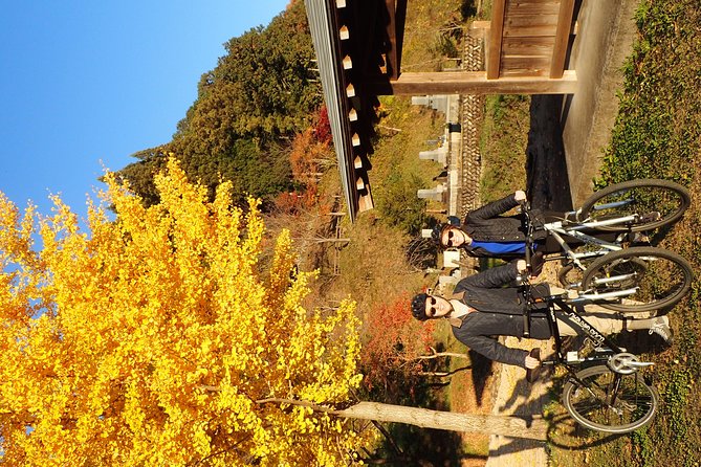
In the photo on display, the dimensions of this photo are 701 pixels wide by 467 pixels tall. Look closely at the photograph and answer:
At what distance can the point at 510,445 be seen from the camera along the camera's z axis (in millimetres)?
14531

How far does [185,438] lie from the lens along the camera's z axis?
32.3 feet

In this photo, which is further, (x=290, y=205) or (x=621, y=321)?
(x=290, y=205)

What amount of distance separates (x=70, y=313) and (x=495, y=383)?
12.4m

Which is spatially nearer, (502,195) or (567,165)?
(567,165)

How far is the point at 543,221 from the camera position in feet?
24.8

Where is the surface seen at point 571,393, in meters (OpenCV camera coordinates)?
(3.64, 2.63, 8.30)

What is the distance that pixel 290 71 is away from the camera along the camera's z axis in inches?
1201

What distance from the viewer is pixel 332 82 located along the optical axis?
8.14 metres

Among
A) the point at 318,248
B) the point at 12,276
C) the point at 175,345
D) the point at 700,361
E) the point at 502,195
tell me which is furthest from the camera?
the point at 318,248

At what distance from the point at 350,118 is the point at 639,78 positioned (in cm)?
515

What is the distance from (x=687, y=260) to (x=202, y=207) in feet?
36.9

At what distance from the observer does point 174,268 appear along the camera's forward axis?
1299 cm

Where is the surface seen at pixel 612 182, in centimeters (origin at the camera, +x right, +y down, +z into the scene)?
(519, -101, 1000)

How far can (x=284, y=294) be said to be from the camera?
13859mm

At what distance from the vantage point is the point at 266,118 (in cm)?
3077

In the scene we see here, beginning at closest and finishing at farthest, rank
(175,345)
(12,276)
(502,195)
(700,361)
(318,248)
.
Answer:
1. (700,361)
2. (175,345)
3. (12,276)
4. (502,195)
5. (318,248)

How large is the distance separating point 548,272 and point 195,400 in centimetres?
986

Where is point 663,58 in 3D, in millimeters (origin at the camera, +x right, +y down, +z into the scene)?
(5159, -2890, 8305)

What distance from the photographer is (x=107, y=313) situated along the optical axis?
11664mm

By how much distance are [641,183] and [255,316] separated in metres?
7.22

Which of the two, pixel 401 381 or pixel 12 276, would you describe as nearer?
pixel 12 276

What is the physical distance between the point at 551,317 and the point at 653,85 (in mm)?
4569
